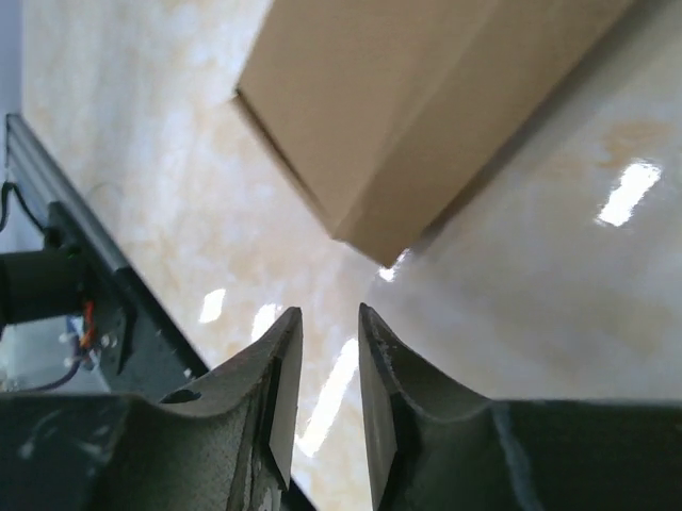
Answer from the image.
Looking at the image, is the plain brown cardboard box @ (385, 100) situated on the gripper's left or right?
=> Should be right.
how far till the fingertips are even with the plain brown cardboard box @ (385, 100)
Give it in mm.
=> Still 36 mm.
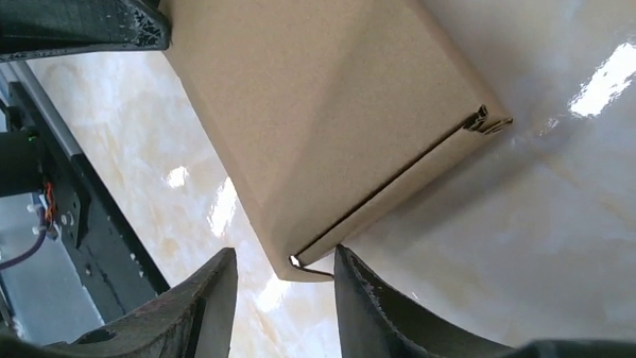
Looking at the image, is the plain brown cardboard box @ (334, 100) situated on the gripper's left or right?
=> Should be right.
how far till the fingertips are even with the plain brown cardboard box @ (334, 100)
Give it in mm.
=> Still 26 mm.
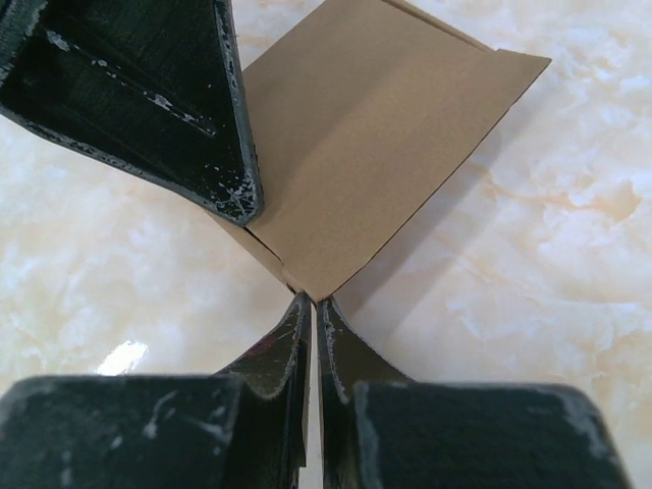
Looking at the image, is the plain brown cardboard box @ (372, 101) situated on the gripper's left or right?
=> Should be right.
how far till the fingertips are even with the plain brown cardboard box @ (372, 101)
Give it in mm.
=> Still 66 mm.
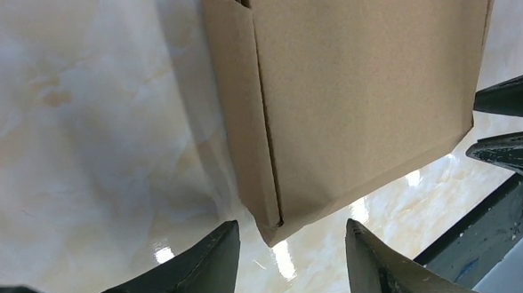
Looking at the image, is the plain brown cardboard box @ (347, 69) situated on the gripper's left or right?
=> Should be right.
how far till the fingertips are even with the plain brown cardboard box @ (347, 69)
Give it in mm.
=> Still 29 mm.
